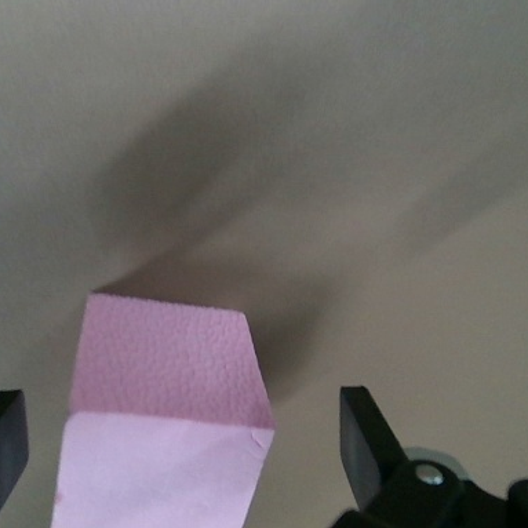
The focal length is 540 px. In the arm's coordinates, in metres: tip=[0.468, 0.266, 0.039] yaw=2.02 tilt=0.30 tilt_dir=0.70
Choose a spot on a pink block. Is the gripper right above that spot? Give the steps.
Pink block: pixel (168, 432)
Spot straight below the gripper: (184, 394)
Offset right in the picture ~ -0.005 m
Offset up in the picture ~ 0.007 m, ignoring height (the point only appears below the landing spot because of the viewpoint)
Picture right, in the arm's axes = (cos(yaw), sin(yaw)) = (cos(2.02), sin(2.02)) = (-0.434, 0.901)
Picture up, in the arm's axes = (-sin(yaw), cos(yaw)) = (-0.901, -0.434)
Move = offset right * picture right + offset up * picture up = -0.005 * (-0.434, 0.901) + 0.007 * (-0.901, -0.434) = (-0.004, -0.008) m
Target = tip + move = (0.468, 0.266) + (-0.004, -0.008) = (0.464, 0.258) m
Distance to move = sqrt((-0.004)**2 + (-0.008)**2) = 0.009 m
Lined up (within 0.02 m)? 0.009 < 0.02, so yes
